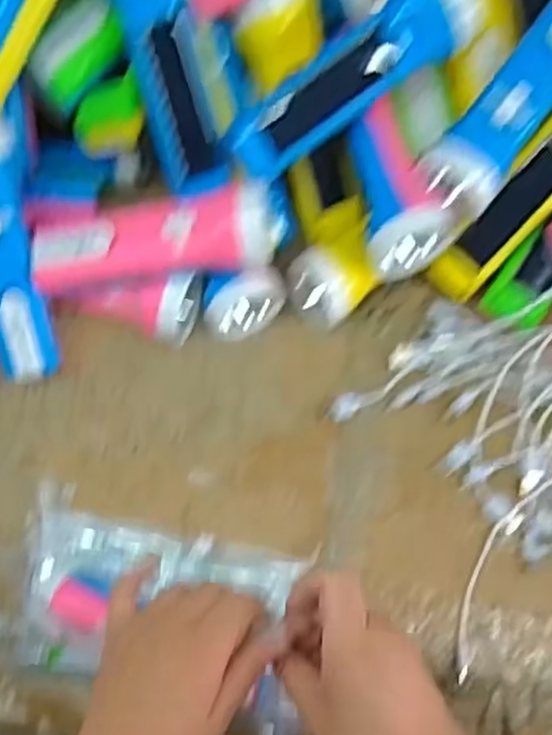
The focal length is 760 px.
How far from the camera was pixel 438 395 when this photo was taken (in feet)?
1.90

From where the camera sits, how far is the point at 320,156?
58.4 centimetres

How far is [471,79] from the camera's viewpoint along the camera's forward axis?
589 millimetres

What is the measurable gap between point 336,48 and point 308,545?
322 millimetres

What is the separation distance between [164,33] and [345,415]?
0.27m

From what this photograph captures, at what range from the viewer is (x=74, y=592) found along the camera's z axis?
0.48 m

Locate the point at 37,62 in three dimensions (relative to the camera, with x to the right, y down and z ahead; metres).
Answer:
(-0.156, -0.189, 0.530)

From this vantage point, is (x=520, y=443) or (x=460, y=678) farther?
(x=520, y=443)

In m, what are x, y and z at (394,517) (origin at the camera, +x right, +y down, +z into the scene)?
(0.086, 0.112, 0.557)

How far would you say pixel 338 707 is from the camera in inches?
13.99

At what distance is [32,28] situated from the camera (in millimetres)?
509

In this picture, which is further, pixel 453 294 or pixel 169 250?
pixel 453 294

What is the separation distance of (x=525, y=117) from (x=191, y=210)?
0.710ft

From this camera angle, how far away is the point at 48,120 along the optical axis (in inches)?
22.82

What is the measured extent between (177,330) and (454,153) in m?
0.21

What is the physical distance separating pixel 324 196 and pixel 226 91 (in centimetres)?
9.6

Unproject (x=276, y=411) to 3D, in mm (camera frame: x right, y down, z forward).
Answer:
(-1, 37, 582)

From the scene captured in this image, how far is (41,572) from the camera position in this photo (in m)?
0.53

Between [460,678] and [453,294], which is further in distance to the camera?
[453,294]

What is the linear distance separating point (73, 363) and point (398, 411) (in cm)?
24.8

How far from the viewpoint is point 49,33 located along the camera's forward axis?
0.53m
